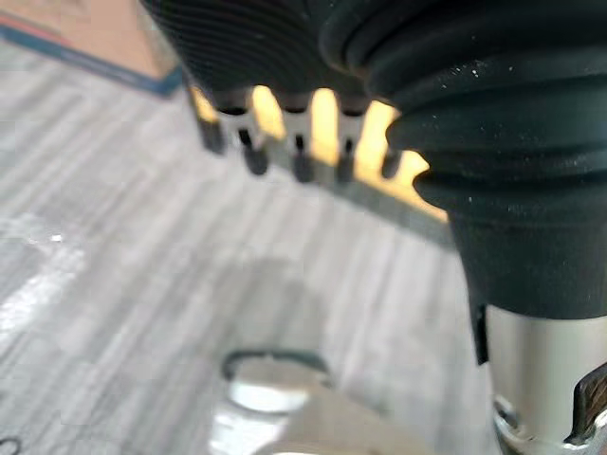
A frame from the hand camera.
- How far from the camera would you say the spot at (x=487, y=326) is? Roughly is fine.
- The camera is 3in from the spot at (x=487, y=326).
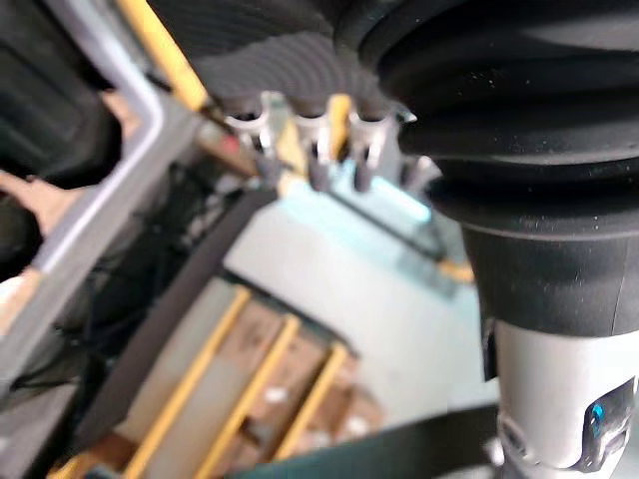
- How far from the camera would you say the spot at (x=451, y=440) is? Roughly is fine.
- The camera is 7in from the spot at (x=451, y=440).
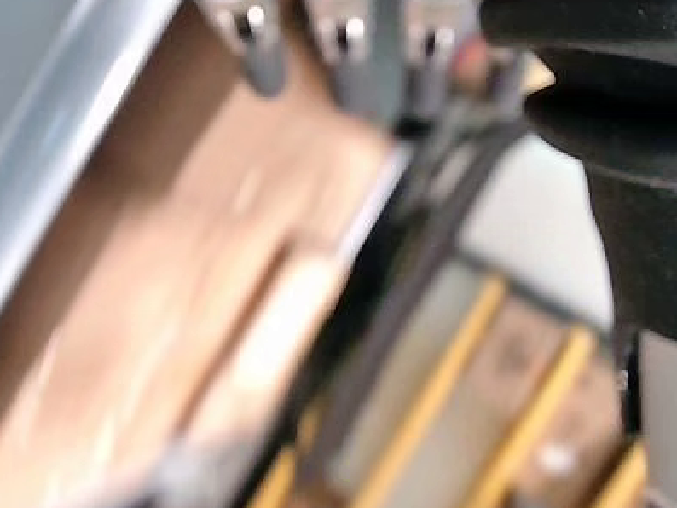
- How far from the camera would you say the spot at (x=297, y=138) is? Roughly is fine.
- The camera is 12in from the spot at (x=297, y=138).
